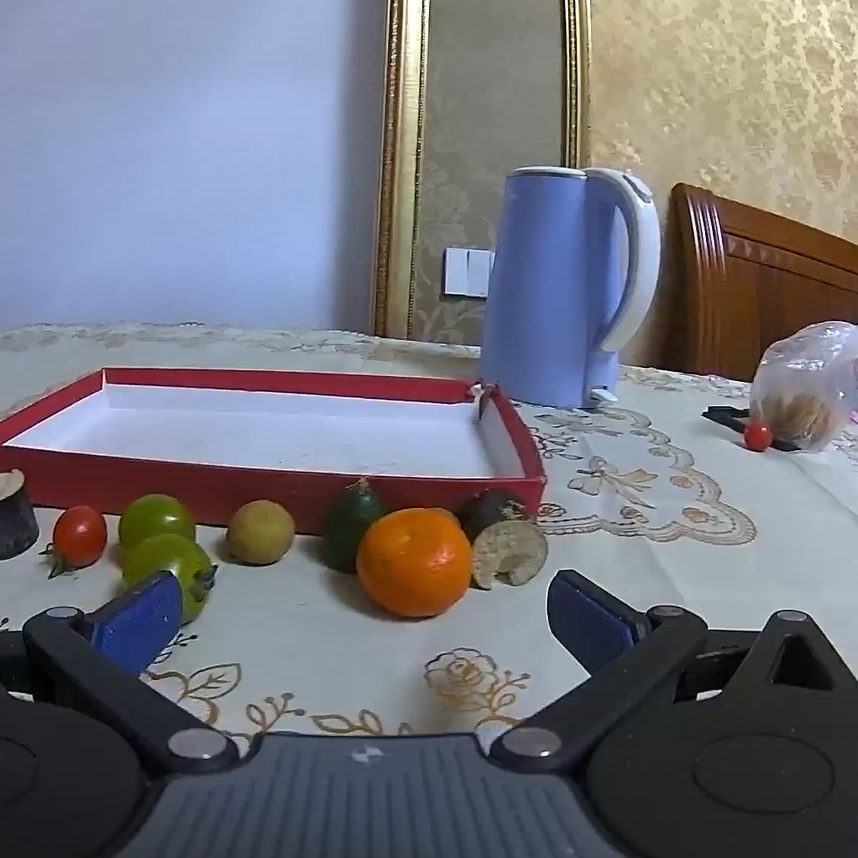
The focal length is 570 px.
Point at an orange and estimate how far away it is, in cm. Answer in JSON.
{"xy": [416, 556], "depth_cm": 20.6}
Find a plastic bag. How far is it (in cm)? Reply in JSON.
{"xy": [805, 384], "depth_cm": 39.5}
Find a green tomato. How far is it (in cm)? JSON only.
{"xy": [166, 552], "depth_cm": 19.8}
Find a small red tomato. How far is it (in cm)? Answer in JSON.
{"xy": [758, 436], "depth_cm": 42.1}
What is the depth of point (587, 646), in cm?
10.5
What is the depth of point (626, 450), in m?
0.405
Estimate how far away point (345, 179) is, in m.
1.070
